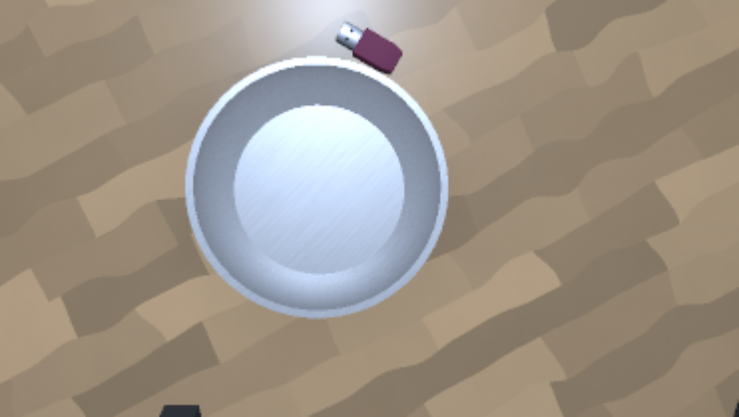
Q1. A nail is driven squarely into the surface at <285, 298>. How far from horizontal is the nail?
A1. About 49°

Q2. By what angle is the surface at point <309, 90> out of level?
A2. About 30°

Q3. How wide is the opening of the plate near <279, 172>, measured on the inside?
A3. About 130 millimeters

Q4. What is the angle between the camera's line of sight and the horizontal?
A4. About 85°

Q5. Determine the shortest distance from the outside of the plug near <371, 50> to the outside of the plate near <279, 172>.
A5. About 10 millimeters

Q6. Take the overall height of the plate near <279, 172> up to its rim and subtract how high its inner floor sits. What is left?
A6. About 14 millimeters

